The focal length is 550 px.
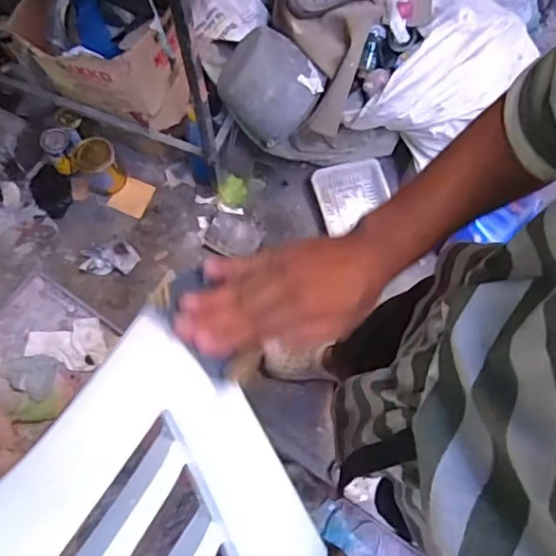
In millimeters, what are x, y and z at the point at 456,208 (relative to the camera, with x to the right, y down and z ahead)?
(137, -54, 421)

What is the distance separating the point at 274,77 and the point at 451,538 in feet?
3.640

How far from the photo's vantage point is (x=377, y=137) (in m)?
1.364

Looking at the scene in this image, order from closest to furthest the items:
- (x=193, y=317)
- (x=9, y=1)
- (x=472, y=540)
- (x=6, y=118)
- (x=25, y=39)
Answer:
(x=472, y=540) → (x=193, y=317) → (x=25, y=39) → (x=6, y=118) → (x=9, y=1)

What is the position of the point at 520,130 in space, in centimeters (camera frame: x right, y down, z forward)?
(17.7, -10.8, 40.1)

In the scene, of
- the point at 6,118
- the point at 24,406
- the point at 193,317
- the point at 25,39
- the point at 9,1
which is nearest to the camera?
the point at 193,317

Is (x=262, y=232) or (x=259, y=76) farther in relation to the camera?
(x=262, y=232)

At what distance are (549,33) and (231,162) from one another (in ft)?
3.462

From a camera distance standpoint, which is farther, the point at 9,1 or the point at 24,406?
the point at 9,1

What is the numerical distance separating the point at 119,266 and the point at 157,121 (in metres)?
0.383

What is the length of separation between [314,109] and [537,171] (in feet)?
2.963

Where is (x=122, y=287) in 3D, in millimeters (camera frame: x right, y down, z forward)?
(-406, 26, 1435)

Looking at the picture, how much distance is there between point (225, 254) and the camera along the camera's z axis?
148.5cm

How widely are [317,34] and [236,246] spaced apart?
557 mm

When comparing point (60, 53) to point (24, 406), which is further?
point (60, 53)

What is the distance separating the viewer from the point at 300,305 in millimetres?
414

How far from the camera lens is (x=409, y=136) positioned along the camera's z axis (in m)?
1.340

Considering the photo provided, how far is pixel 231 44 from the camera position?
1365mm

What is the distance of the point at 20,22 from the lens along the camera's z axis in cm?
114.8

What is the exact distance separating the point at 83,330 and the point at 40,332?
55mm

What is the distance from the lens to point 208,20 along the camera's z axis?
1329mm

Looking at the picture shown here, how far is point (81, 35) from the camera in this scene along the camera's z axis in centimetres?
112.0

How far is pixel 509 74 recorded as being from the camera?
124.5 cm
